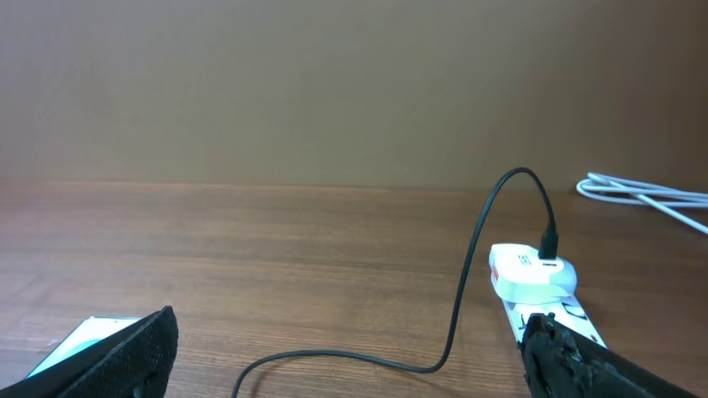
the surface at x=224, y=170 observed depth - 659 mm.
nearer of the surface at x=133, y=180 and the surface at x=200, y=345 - The surface at x=200, y=345.
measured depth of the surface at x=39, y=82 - 620 mm.
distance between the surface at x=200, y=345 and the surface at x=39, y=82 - 605 mm.
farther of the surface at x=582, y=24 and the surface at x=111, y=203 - The surface at x=111, y=203.
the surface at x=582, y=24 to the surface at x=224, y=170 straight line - 611 mm.
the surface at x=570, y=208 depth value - 554 mm.
